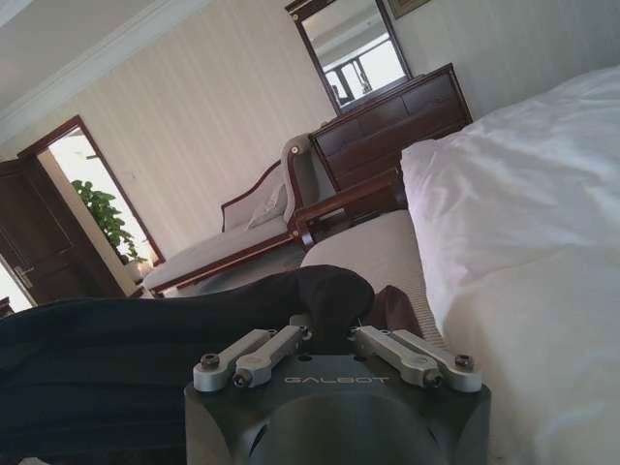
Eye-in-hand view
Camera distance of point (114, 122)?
146.9 in

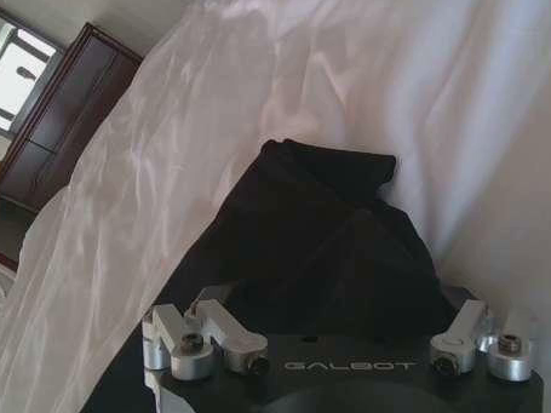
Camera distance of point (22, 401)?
22.5 in

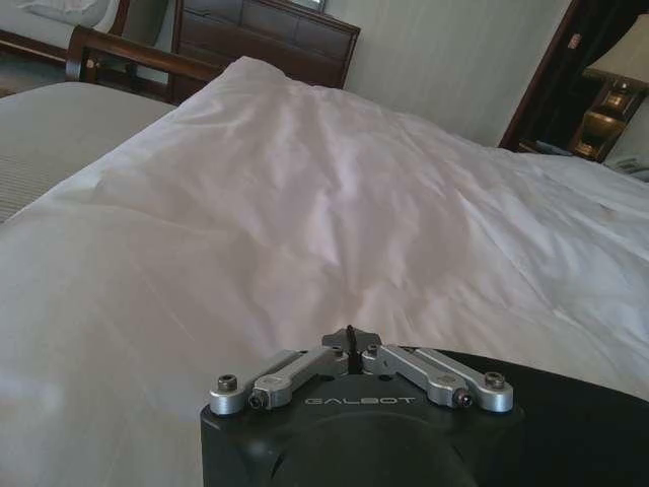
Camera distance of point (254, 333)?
9.6 in

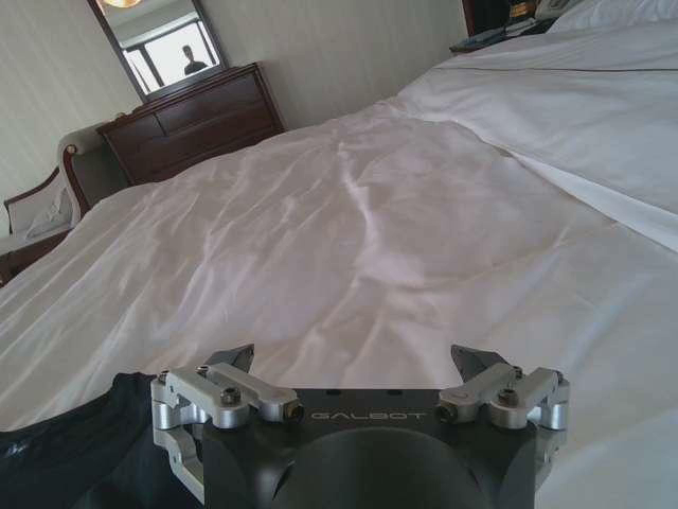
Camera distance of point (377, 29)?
120.9 in

